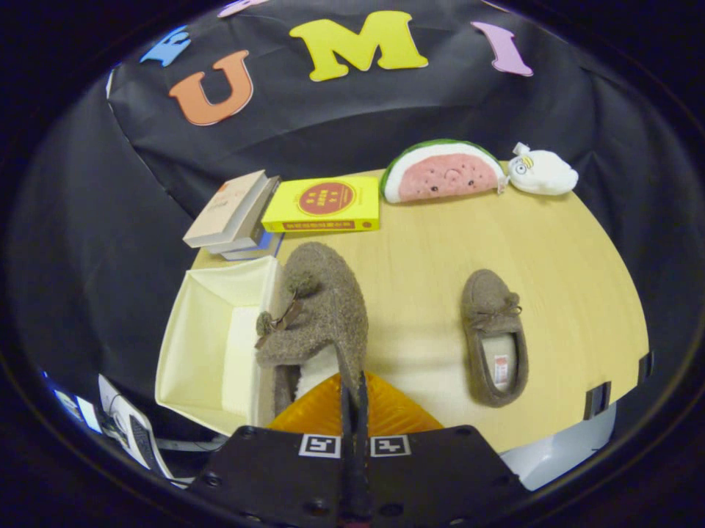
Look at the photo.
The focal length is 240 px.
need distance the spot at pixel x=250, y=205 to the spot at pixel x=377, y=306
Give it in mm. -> Roughly 438 mm
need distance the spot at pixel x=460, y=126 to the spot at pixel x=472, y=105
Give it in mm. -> Roughly 112 mm
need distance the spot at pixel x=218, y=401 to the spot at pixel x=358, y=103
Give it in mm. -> Roughly 933 mm
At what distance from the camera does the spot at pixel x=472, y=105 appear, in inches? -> Roughly 20.5 in
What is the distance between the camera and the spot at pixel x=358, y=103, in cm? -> Roughly 56.8 cm
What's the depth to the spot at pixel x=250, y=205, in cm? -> Roughly 56.3 cm
